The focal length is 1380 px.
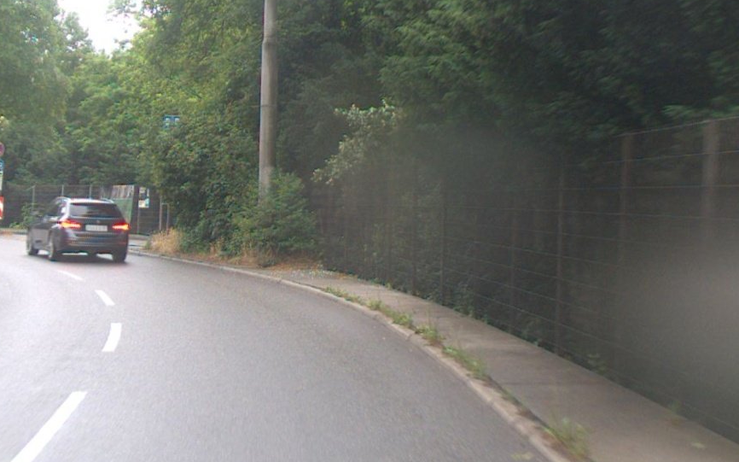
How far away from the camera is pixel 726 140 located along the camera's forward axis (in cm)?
942

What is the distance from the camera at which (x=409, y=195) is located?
21532 millimetres

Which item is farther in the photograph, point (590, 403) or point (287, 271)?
point (287, 271)

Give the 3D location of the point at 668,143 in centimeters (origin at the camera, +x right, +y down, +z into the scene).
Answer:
(217, -61, 1011)

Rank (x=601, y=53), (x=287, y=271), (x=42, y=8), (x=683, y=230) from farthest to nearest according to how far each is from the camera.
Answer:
(x=42, y=8)
(x=287, y=271)
(x=601, y=53)
(x=683, y=230)

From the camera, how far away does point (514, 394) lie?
10466 mm

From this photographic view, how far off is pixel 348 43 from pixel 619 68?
2281 cm

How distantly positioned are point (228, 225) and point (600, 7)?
23447 mm

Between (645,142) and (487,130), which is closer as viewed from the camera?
(645,142)

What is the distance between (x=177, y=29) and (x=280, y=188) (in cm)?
979

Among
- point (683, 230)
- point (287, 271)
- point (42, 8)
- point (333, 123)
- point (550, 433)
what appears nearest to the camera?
point (550, 433)

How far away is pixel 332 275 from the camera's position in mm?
25910

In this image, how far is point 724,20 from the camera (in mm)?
10445

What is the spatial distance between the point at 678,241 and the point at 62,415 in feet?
17.2

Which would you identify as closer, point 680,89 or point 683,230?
point 683,230

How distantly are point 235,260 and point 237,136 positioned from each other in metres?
2.67

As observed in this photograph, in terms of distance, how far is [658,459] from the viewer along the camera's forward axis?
7780mm

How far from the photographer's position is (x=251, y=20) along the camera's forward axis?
1339 inches

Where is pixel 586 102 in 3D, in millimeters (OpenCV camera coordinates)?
(1856, -1047, 11846)

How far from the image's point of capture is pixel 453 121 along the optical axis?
15644 millimetres

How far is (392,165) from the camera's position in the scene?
85.1ft

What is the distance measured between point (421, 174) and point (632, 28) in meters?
10.6

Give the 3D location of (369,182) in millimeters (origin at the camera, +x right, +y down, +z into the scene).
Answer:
(-8, -899, 26874)
